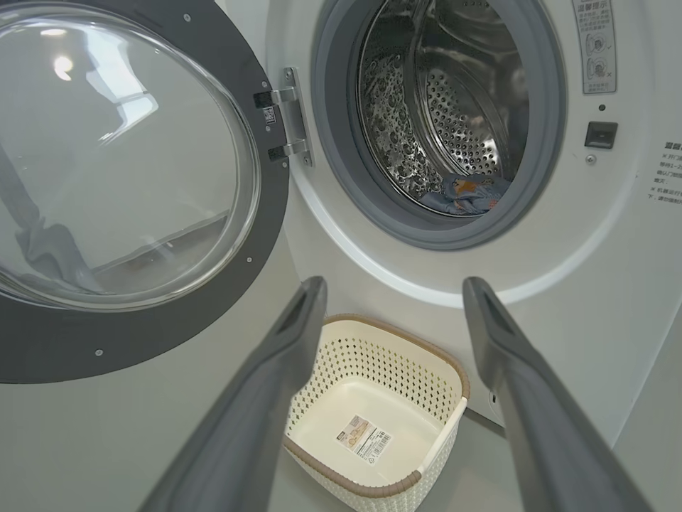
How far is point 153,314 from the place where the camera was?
43.8 cm

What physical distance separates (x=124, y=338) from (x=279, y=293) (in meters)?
0.500

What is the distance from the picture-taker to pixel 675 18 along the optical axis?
186 mm

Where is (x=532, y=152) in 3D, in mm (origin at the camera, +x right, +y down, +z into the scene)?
(170, -92, 295)

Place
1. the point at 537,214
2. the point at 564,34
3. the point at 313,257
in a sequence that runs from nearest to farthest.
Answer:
the point at 564,34 < the point at 537,214 < the point at 313,257

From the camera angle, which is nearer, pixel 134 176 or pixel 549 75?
pixel 549 75

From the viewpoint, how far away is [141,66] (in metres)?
0.360

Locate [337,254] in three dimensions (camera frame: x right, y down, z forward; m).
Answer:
(-0.004, -0.003, 0.569)

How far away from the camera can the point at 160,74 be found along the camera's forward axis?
1.224ft

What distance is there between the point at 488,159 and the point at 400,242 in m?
0.320

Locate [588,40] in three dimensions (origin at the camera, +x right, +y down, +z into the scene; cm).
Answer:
(18.0, -15.8, 23.3)

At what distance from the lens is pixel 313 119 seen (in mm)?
481

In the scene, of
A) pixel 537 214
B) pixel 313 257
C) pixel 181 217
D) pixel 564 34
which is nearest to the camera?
pixel 564 34

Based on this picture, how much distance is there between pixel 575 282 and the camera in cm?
31.0

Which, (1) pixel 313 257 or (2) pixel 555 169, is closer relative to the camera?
(2) pixel 555 169

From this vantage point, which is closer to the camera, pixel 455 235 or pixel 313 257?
pixel 455 235

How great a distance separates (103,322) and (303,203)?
0.298m

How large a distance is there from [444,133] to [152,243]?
0.553m

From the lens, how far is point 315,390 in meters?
0.600

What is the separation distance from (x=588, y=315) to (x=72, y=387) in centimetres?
92.7

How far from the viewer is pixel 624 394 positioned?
0.327 metres

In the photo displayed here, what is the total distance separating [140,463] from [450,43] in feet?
2.934

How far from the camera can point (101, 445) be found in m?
0.631
